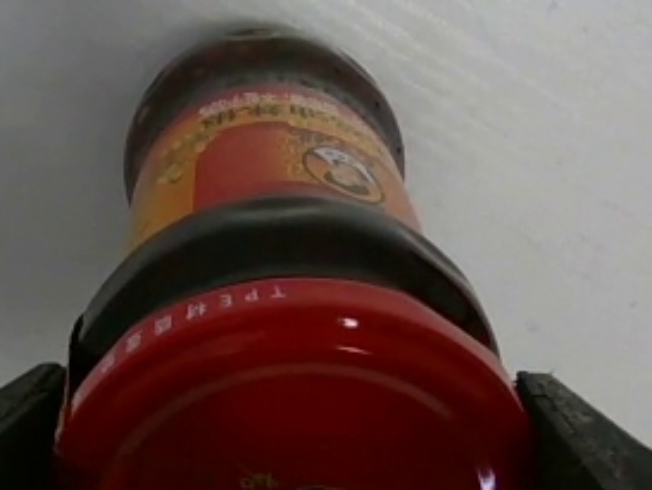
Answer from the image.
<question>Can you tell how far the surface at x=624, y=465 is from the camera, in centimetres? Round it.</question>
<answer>10 cm.</answer>
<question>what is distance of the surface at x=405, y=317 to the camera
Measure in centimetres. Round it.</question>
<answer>11 cm.</answer>
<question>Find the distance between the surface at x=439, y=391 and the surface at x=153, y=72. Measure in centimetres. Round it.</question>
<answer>14 cm.</answer>
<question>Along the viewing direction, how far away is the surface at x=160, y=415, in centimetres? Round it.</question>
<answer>11 cm.</answer>
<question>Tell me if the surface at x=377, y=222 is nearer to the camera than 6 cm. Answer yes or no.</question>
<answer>No.</answer>
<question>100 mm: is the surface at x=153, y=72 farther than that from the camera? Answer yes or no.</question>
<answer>Yes.</answer>
